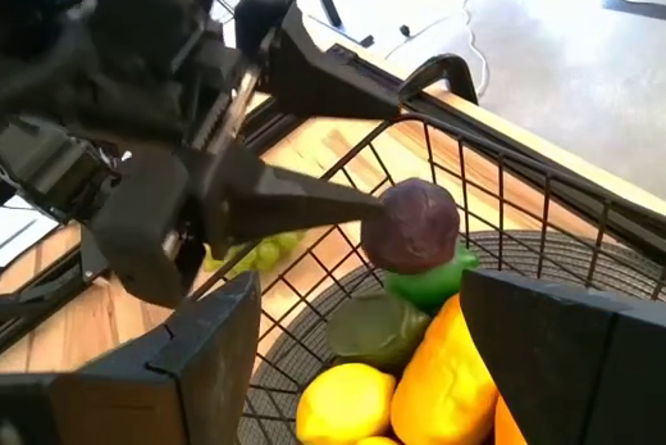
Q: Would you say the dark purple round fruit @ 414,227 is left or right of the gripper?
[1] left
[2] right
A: 2
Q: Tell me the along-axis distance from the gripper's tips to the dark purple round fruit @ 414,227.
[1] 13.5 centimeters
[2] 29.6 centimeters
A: 1
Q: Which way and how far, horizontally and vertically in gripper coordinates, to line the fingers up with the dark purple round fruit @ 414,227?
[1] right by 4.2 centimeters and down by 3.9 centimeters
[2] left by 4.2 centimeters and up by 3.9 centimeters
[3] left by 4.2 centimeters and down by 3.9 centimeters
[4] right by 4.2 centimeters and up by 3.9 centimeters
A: 1
